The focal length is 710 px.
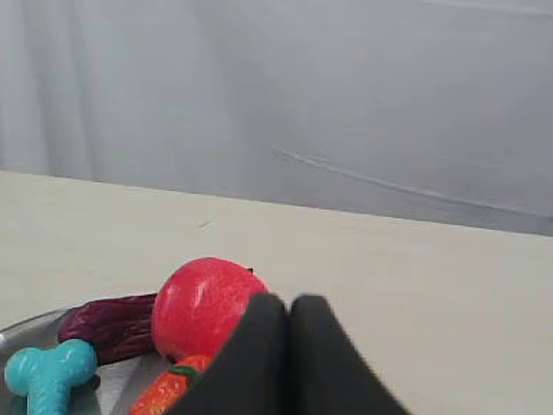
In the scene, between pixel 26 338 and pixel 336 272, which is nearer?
pixel 26 338

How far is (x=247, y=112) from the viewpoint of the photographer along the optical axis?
1115mm

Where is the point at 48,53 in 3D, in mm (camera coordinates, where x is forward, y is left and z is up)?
(1160, 378, 254)

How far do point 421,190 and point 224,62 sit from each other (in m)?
0.361

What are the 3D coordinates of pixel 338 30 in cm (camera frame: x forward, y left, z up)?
(102.2, -9.0, 25.8)

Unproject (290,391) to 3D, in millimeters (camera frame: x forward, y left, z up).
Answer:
(99, -2, -25)

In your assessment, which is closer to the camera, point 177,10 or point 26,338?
point 26,338

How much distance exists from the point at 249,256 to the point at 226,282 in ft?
0.648

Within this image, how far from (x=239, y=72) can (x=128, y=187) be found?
33.0 cm

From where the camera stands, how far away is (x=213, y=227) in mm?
731

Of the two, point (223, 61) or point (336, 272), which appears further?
point (223, 61)

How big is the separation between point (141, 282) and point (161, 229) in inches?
4.42

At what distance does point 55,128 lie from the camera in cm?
121.2

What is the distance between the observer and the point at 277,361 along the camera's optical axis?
0.094 meters

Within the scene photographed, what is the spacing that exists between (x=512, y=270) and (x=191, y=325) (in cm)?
30.0

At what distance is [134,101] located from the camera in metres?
1.171

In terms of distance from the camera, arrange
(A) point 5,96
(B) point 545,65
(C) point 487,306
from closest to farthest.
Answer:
(C) point 487,306
(B) point 545,65
(A) point 5,96

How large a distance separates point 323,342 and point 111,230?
663 millimetres

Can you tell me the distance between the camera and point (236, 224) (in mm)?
732

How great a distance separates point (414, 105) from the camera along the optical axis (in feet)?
3.368

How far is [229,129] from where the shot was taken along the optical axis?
1137 mm

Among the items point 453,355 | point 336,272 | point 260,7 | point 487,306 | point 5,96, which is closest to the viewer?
point 453,355

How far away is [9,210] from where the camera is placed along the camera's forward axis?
0.800 metres
